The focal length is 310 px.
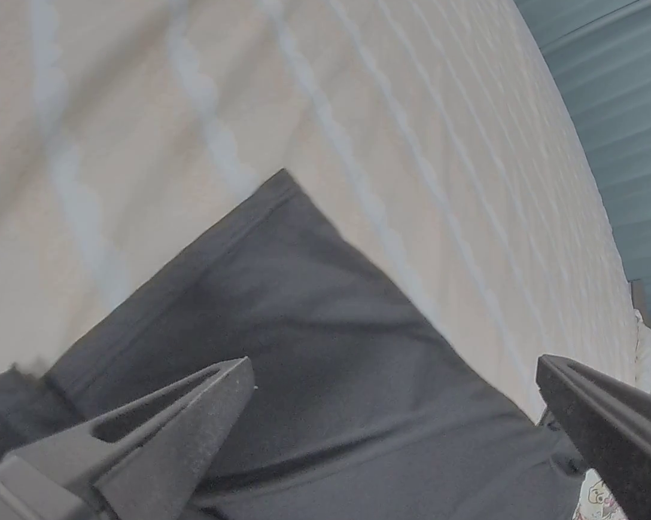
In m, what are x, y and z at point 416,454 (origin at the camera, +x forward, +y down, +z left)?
(0.204, 0.144, -0.059)

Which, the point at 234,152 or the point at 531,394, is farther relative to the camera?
the point at 531,394

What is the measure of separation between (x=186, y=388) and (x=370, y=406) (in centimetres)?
13.7

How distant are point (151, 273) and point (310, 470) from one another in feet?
0.43

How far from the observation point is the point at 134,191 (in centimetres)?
13.6

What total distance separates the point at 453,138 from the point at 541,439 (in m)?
0.38

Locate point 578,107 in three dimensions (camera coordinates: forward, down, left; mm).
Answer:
(965, -657, -1100)

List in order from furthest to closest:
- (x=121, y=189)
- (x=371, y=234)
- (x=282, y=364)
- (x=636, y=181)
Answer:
1. (x=636, y=181)
2. (x=371, y=234)
3. (x=282, y=364)
4. (x=121, y=189)

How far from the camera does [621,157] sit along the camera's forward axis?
0.93m

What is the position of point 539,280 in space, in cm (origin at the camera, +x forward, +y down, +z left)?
(35.3, 3.6, -28.0)

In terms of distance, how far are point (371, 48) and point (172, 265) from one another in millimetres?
239

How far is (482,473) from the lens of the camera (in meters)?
0.24

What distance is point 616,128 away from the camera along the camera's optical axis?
0.89 m

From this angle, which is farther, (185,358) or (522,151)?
(522,151)

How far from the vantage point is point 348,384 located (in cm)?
18.2

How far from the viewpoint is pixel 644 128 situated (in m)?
0.80

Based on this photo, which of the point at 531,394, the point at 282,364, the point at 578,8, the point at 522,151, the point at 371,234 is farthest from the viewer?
the point at 578,8

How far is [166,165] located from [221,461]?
0.466 feet

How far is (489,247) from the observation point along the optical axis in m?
0.29

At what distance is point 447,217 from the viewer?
0.846 feet

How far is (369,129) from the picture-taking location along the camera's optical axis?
22.0 cm

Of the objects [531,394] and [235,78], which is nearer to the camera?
[235,78]

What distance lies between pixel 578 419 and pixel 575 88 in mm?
1542
